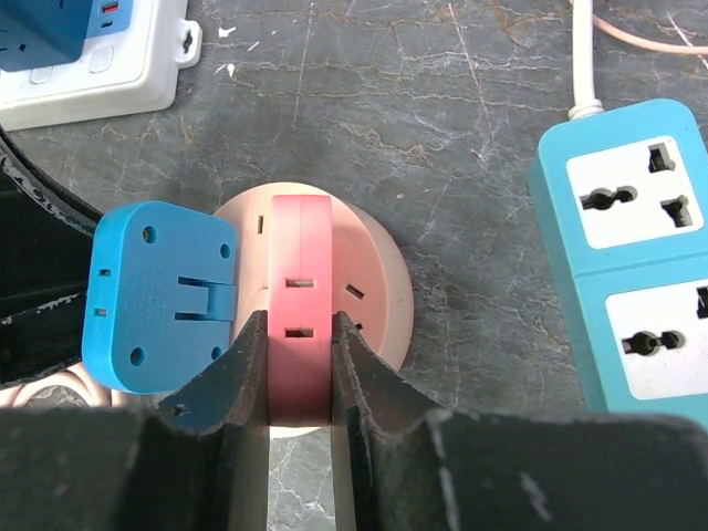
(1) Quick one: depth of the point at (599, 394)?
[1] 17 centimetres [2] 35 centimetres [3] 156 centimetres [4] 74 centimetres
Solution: [1]
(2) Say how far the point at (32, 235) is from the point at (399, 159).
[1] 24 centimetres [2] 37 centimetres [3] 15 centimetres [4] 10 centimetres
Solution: [3]
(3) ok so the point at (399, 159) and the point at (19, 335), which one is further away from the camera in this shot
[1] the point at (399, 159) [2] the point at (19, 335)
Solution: [1]
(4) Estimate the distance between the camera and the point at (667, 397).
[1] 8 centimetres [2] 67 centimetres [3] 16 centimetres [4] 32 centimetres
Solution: [3]
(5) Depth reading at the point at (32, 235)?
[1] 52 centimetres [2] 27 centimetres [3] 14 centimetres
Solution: [3]
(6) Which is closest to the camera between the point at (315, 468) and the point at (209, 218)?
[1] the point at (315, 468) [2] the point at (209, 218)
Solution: [2]
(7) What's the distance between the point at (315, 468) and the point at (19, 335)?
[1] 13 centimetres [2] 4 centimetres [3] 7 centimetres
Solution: [1]
